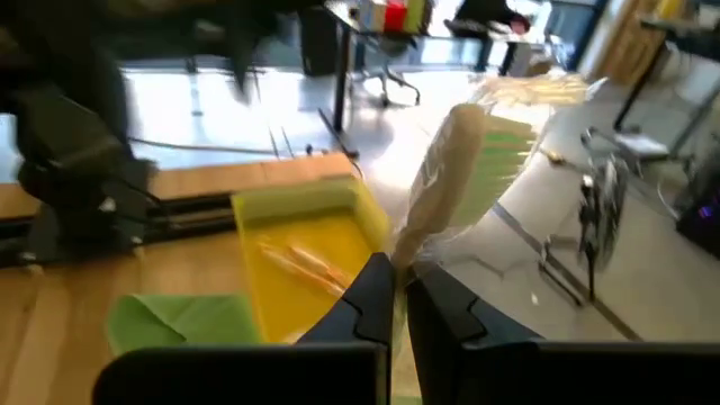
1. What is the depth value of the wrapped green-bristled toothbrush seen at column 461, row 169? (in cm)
7.0 cm.
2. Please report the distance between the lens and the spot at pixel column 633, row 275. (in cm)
181.2 cm.
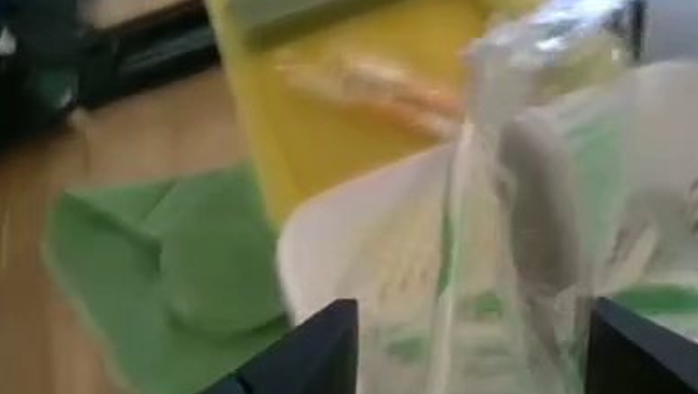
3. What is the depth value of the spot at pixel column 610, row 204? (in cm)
26.9 cm.
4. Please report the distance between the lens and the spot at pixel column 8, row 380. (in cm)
32.1 cm.
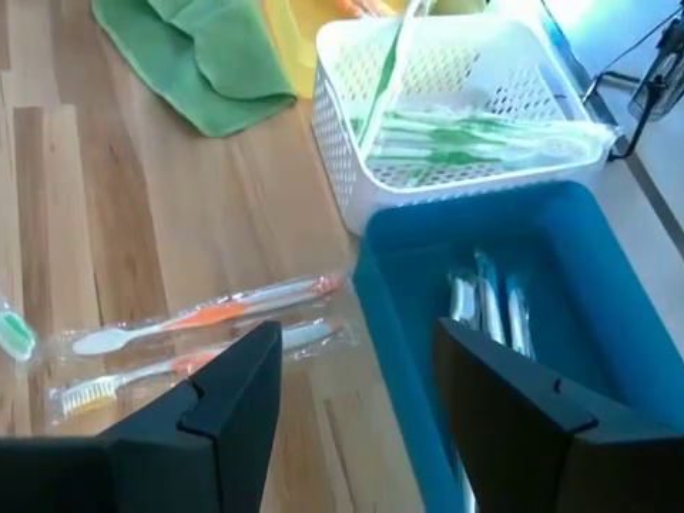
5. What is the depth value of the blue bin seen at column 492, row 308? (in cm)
35.2 cm.
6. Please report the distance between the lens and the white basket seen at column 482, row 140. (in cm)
34.2 cm.
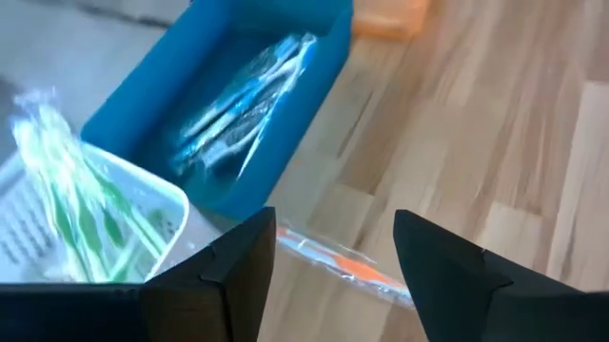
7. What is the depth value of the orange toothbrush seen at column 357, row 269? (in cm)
24.6 cm.
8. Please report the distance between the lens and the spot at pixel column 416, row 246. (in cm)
8.7 cm.
